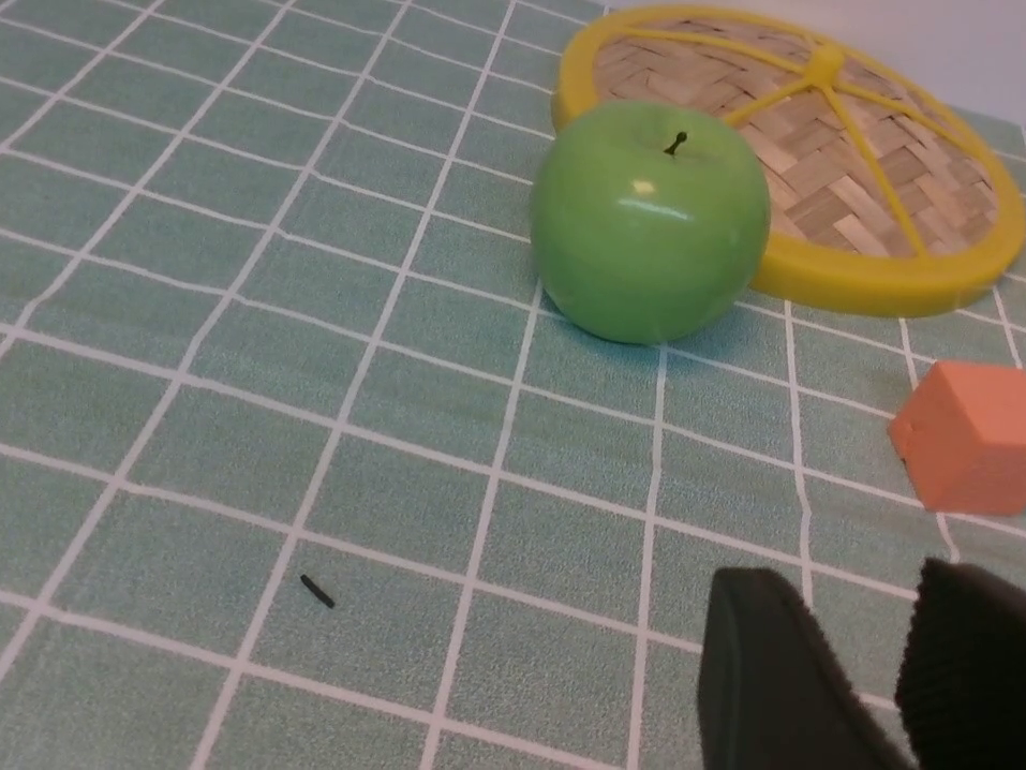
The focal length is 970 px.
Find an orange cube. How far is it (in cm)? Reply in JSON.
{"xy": [983, 444], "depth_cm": 29.2}
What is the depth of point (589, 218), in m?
0.296
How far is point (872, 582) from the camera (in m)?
0.288
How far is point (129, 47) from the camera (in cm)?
39.6
